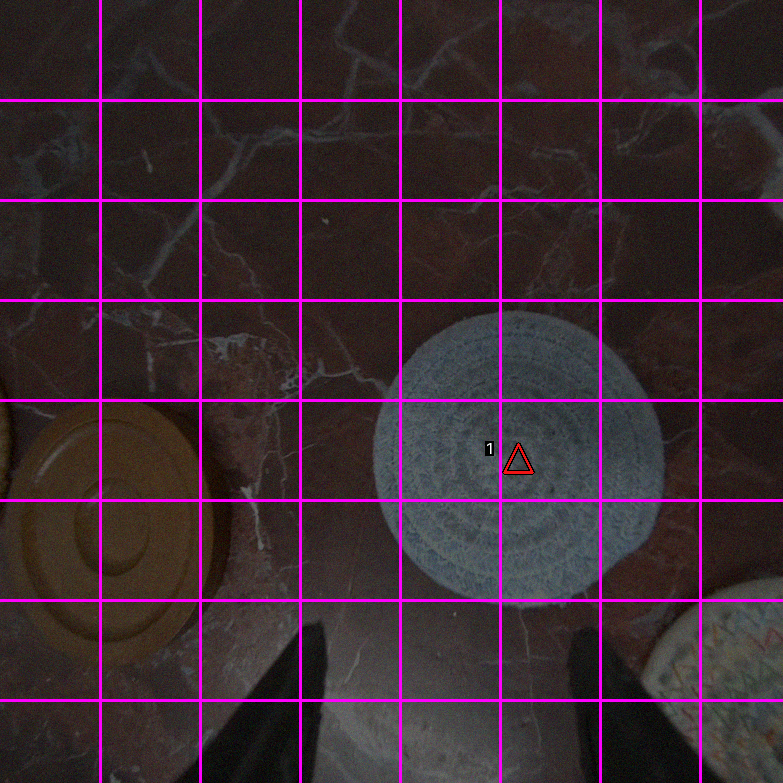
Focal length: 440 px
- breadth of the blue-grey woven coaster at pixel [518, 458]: 4 inches
